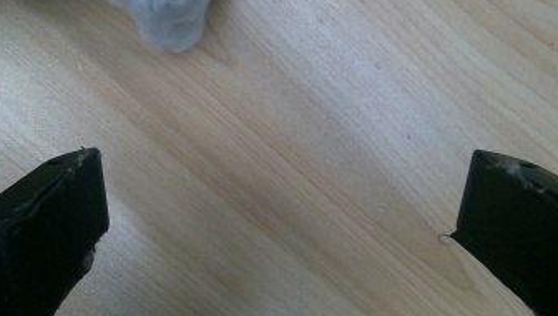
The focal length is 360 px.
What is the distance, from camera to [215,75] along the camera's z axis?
138 millimetres

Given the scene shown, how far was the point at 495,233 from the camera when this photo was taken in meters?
0.082

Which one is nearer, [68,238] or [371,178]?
[68,238]

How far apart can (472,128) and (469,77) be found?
0.022 m

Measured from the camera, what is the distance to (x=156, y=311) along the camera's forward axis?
0.139 metres

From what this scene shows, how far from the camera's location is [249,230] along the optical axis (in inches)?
5.68

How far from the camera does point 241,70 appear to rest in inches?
5.49

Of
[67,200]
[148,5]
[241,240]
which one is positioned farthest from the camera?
[241,240]

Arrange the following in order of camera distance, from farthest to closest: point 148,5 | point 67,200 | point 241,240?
point 241,240, point 148,5, point 67,200

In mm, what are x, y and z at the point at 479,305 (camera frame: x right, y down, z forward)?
(88, 65, 168)

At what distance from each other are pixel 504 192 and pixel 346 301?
95mm

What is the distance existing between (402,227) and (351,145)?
0.137ft

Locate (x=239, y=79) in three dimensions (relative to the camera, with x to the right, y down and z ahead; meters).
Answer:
(-0.015, -0.031, 0.140)

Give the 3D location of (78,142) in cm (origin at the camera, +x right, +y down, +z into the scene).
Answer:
(-7.5, -0.6, 12.9)

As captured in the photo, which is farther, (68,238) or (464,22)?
(464,22)

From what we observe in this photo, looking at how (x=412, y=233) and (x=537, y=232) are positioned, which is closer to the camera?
(x=537, y=232)

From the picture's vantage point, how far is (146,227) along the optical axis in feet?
0.446

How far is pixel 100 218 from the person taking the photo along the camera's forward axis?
84 millimetres

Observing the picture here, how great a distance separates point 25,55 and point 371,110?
13.4cm

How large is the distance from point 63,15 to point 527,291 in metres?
0.158

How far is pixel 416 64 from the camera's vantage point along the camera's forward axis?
154 mm

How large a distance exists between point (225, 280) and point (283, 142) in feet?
0.196

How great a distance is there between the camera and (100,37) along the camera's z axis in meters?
0.128
